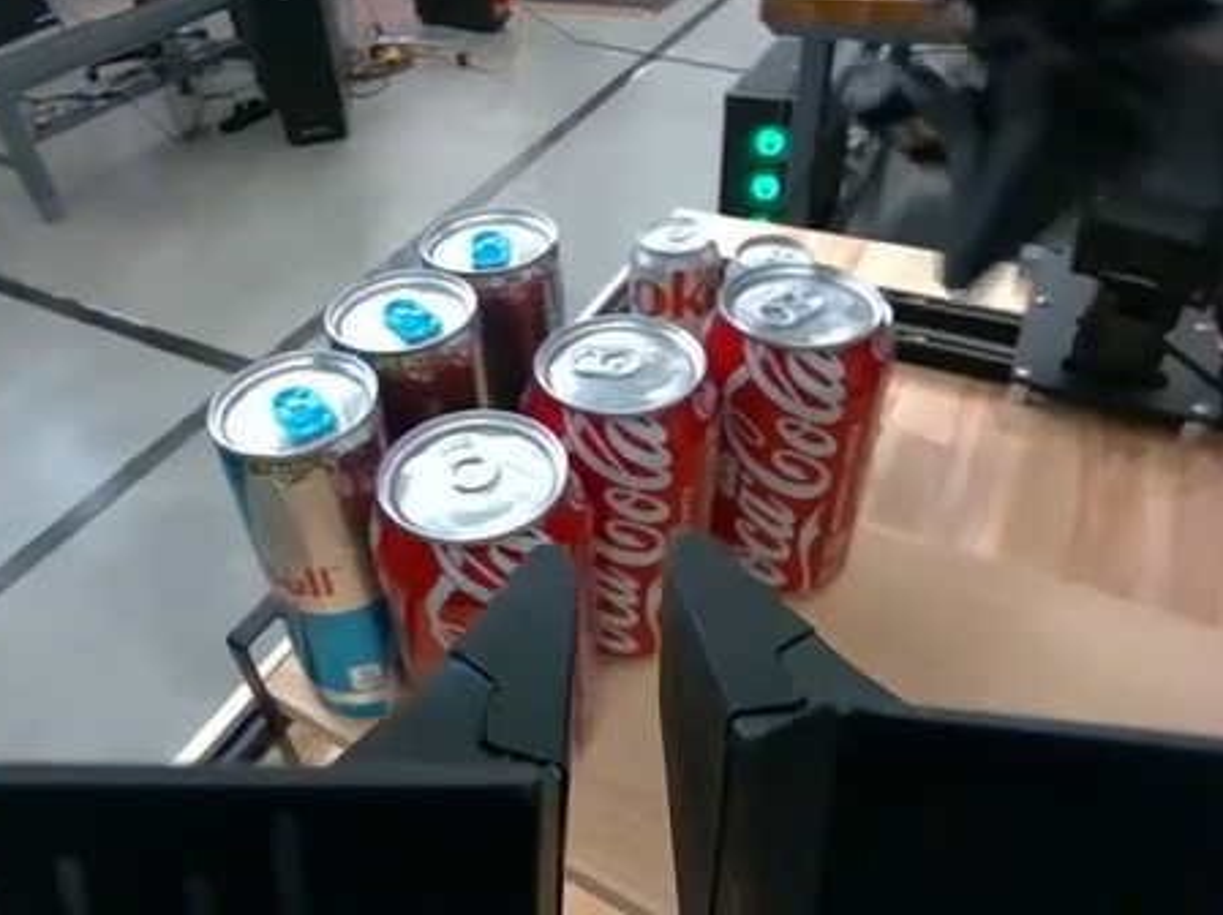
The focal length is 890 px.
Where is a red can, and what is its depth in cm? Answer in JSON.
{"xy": [799, 339], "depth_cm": 28.1}
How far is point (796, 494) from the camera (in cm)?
31.2
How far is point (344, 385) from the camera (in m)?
0.27
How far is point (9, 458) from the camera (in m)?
2.12
